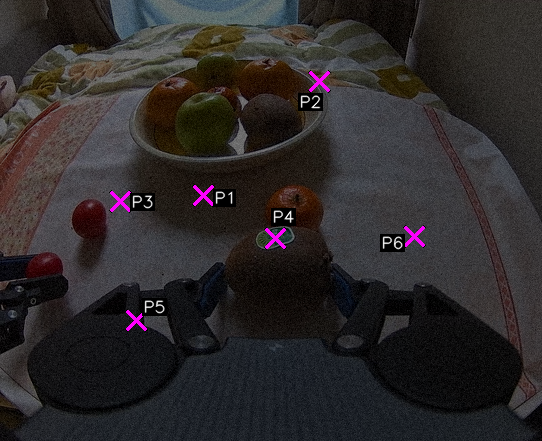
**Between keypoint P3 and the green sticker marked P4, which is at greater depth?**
keypoint P3

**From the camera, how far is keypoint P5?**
2.4 in

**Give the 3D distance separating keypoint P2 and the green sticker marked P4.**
25.8 in

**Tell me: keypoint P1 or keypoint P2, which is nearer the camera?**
keypoint P1

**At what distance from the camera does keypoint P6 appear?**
7.1 in

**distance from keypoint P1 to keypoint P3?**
3.1 in

